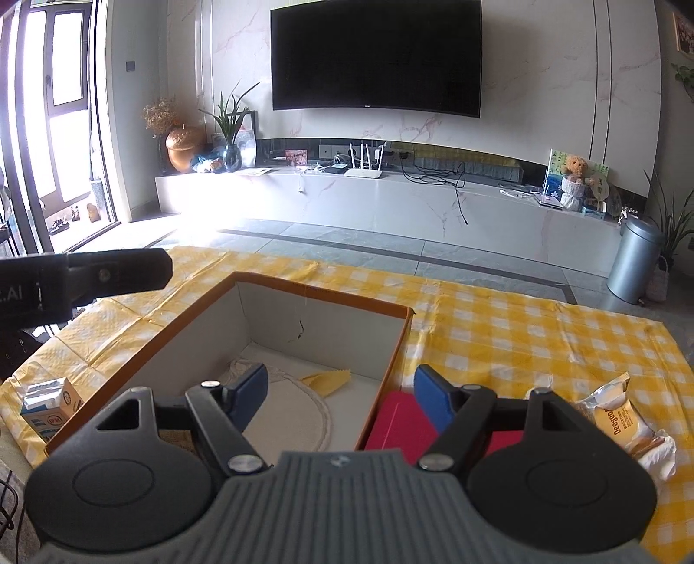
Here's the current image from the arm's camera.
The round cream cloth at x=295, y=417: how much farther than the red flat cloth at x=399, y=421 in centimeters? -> 13 cm
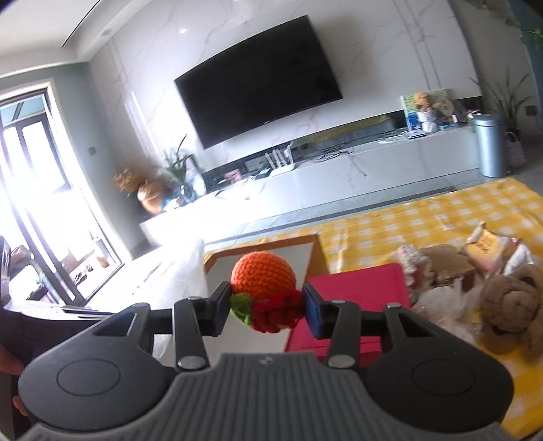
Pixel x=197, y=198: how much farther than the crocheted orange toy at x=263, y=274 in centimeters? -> 207 cm
